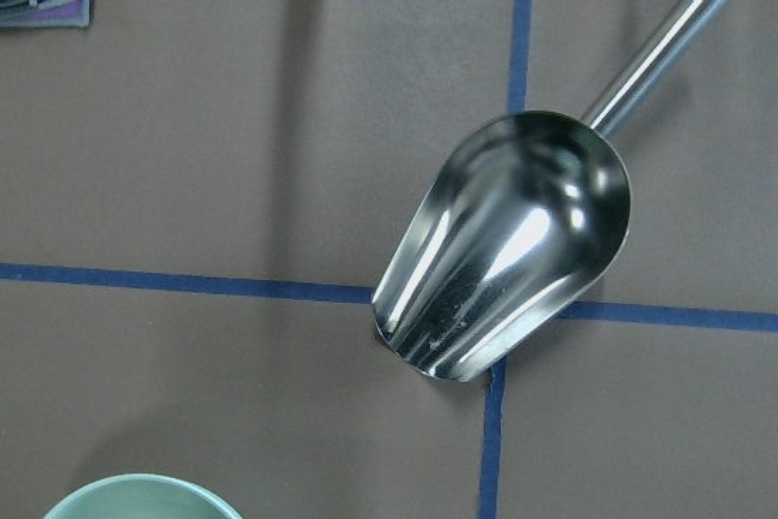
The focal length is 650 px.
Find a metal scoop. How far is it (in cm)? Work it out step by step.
Location: (518, 225)
Opposite edges: (501, 118), (623, 240)
Apparent size = sqrt((623 - 501)**2 + (240 - 118)**2) = 173 px
Actual size ~ 8.6 cm
Depth = focal length * actual size / apparent size = 650 * 8.6 / 173 = 32.3 cm
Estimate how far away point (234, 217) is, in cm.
38.7
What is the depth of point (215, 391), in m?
0.38
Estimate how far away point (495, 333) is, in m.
0.34
